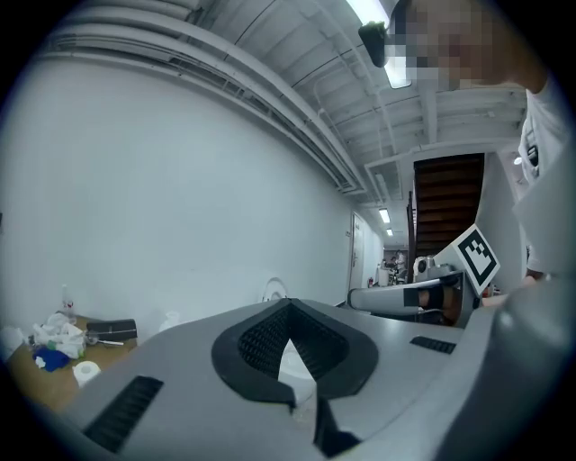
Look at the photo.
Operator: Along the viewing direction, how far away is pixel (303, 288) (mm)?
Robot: Around 1644 millimetres
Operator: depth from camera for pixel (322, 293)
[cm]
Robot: Around 196.9 centimetres
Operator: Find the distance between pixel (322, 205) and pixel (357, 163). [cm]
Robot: Around 104.9 centimetres
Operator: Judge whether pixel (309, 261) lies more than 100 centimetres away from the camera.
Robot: Yes
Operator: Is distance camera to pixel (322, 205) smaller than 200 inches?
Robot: Yes
